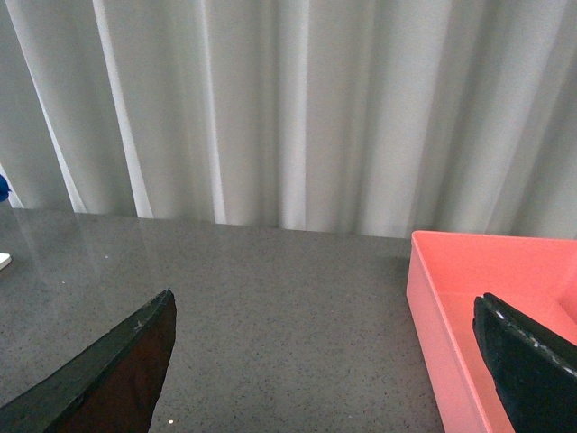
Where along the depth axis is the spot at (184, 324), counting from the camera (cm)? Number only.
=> 49.2
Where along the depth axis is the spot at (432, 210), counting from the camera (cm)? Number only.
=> 71.4
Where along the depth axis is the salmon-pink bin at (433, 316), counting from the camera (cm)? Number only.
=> 40.0
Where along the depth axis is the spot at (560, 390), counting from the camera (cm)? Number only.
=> 7.1
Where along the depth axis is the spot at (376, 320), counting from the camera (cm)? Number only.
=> 50.0
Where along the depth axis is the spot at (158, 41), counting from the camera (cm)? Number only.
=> 58.9
